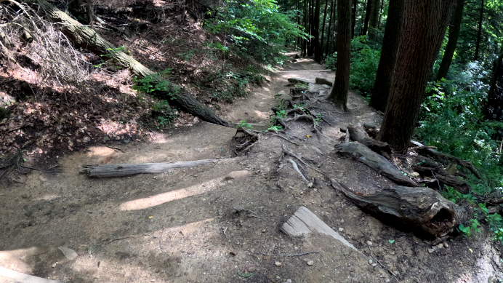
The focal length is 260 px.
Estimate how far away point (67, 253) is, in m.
3.266
